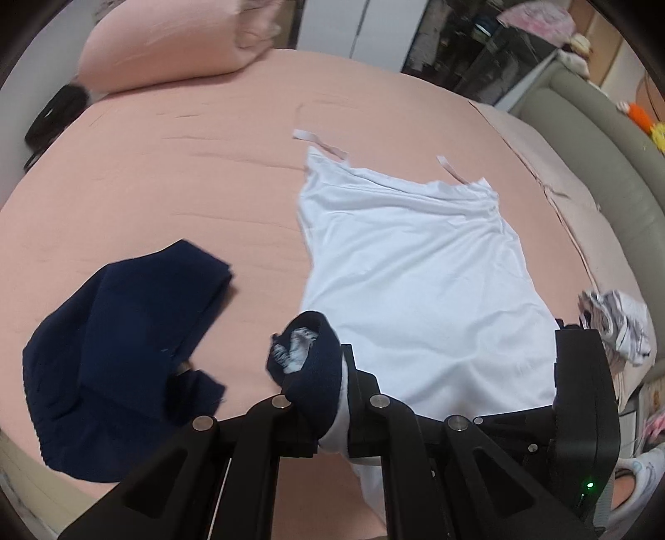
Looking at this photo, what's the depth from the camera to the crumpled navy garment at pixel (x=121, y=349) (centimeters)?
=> 14.4cm.
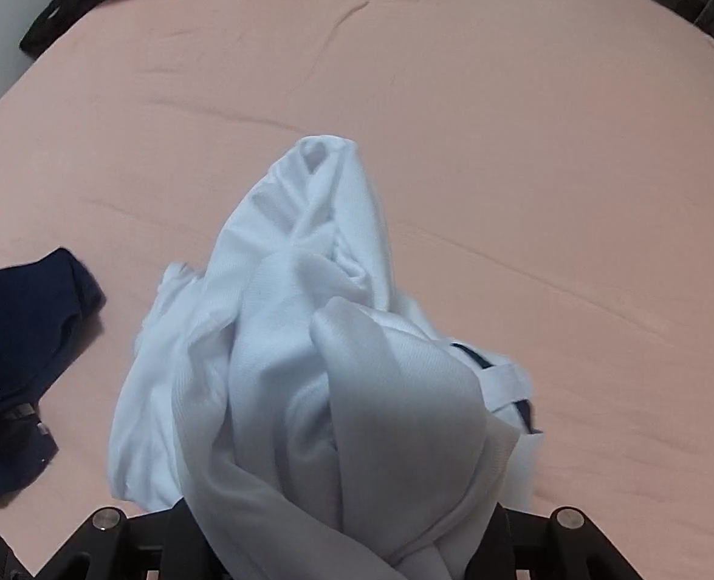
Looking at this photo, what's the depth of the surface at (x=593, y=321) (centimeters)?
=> 19.7cm.
